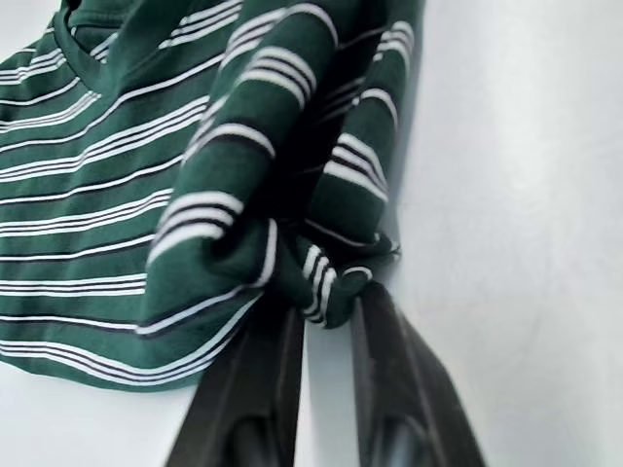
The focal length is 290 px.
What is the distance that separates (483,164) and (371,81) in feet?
0.141

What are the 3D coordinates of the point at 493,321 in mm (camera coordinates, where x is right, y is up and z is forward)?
(51, -21, 87)

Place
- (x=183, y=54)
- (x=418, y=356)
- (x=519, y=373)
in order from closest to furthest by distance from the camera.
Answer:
(x=418, y=356)
(x=519, y=373)
(x=183, y=54)

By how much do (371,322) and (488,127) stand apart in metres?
0.074

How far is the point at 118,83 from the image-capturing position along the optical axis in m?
0.154

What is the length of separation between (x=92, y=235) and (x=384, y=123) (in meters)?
0.157

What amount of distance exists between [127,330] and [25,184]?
0.129m

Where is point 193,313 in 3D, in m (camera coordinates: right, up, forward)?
(-0.028, -0.014, 0.065)

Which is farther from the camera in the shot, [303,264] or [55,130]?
[55,130]

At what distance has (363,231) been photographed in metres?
0.084

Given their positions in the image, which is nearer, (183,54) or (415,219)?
(415,219)

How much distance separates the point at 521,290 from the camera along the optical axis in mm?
85

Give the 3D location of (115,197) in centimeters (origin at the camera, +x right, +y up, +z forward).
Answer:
(-10.5, 2.8, 15.3)

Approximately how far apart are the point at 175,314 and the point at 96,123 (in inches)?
6.24

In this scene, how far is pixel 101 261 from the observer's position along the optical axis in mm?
149

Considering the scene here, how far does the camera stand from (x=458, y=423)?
0.053 meters

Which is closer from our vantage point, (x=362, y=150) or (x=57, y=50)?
(x=362, y=150)

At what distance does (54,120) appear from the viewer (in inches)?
7.05

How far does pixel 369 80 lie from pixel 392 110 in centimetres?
1.1

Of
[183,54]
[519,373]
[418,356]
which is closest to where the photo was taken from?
[418,356]

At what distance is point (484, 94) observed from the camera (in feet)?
0.309

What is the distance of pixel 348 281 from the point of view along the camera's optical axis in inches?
2.99

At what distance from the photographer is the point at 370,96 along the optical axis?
0.273 ft
